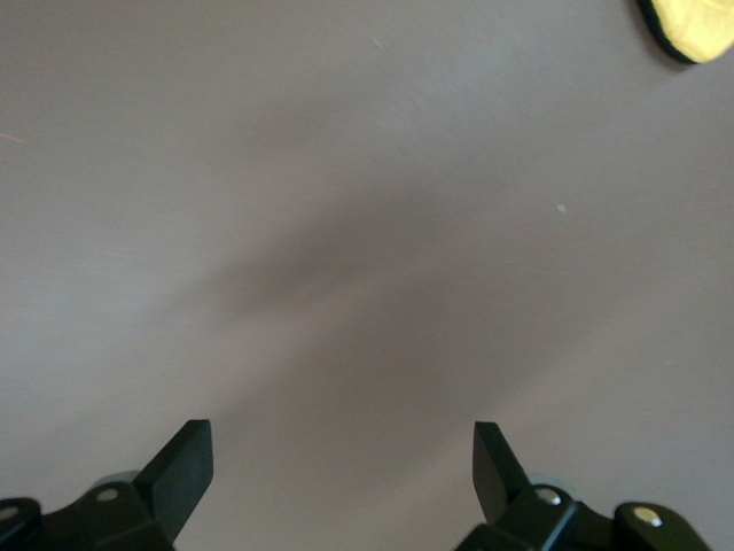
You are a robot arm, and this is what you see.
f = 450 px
What left-right and up-down translation of the end effector aligns it with the mitt at pixel [689, 29], leaving depth alone? Answer: 9.7in right, 9.2in up
Looking down the gripper's axis, how far ahead of the tips is the mitt at pixel [689, 29]? Answer: ~7.3in
